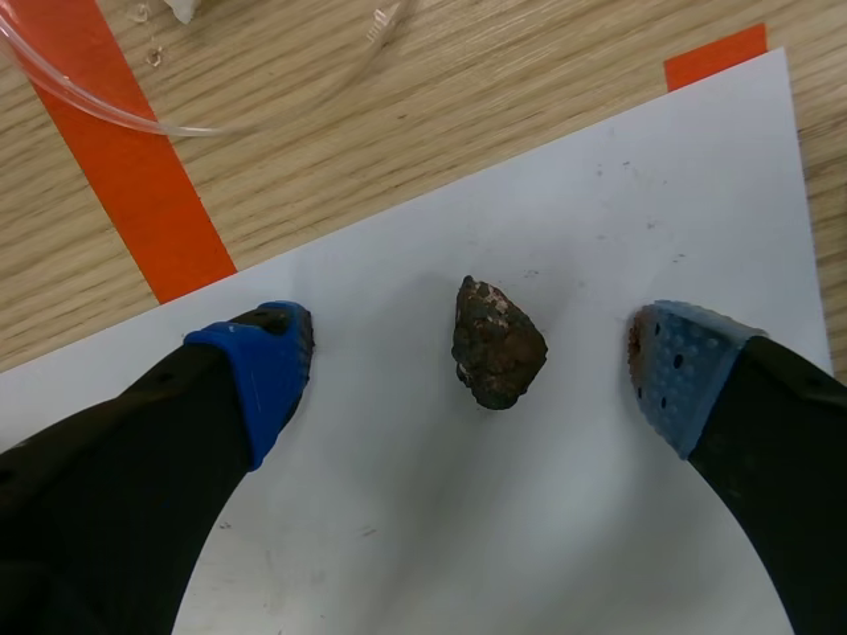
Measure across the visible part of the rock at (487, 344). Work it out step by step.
Actual size ≈ 2.0 cm
Opposite edges: (455, 312), (528, 385)
Apparent size = √((528 - 455)² + (385 - 312)²) = 103 px
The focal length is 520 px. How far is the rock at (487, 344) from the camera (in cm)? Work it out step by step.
Distance = focal length × actual size / apparent size = 520 × 2.0 / 103 = 10.1 cm
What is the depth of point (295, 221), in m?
0.111
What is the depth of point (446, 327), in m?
0.118
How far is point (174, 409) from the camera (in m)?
0.079
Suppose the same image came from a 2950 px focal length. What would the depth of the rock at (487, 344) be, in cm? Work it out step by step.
Distance = focal length × actual size / apparent size = 2950 × 2.0 / 103 = 57.3 cm
